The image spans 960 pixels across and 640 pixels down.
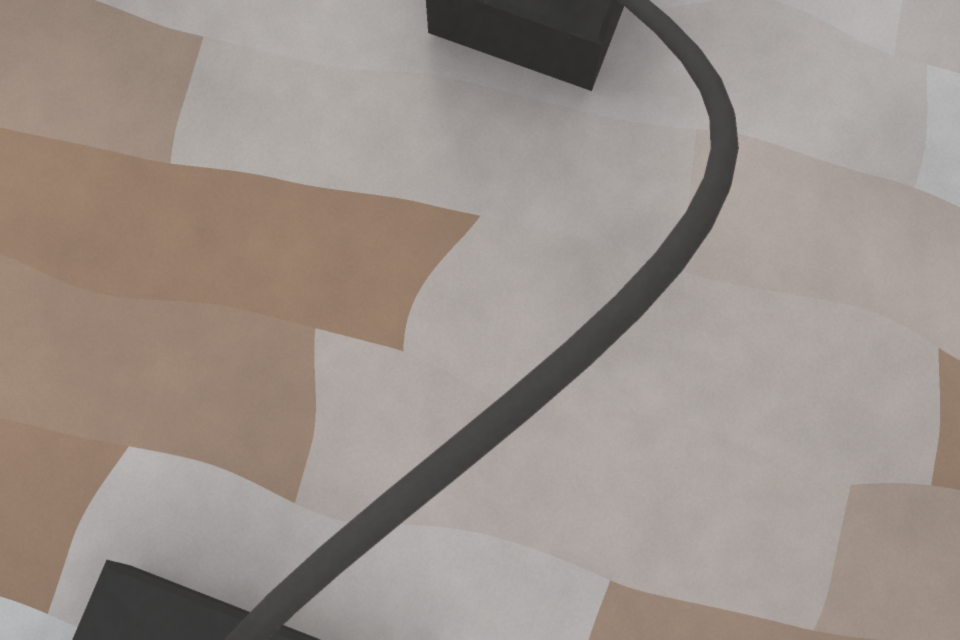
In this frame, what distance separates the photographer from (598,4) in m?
0.44

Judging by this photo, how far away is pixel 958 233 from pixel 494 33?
0.532ft

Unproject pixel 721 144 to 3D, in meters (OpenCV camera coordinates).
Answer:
(0.048, -0.035, 0.293)

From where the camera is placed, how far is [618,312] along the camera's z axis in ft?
0.78

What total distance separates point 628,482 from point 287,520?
106 millimetres

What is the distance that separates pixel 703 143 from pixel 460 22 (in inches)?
3.47

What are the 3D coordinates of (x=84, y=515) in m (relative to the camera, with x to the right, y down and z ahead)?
(-0.122, 0.060, 0.450)

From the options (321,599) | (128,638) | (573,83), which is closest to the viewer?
(128,638)

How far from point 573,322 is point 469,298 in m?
0.03

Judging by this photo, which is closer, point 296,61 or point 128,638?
point 128,638

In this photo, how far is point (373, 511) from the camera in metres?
0.23

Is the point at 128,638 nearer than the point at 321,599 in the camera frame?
Yes

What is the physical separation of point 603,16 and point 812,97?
0.275 feet

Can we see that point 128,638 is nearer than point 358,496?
Yes

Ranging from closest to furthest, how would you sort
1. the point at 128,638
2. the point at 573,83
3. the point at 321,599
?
the point at 128,638, the point at 321,599, the point at 573,83

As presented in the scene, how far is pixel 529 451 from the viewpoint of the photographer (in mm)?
455

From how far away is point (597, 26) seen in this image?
44.1 cm

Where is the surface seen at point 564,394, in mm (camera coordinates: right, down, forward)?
(26, 23, 459)

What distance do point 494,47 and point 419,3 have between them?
33mm

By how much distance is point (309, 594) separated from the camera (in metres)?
0.24

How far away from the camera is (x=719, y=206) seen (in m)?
0.27

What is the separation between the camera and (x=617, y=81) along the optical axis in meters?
0.48

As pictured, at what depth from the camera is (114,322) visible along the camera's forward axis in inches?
18.23
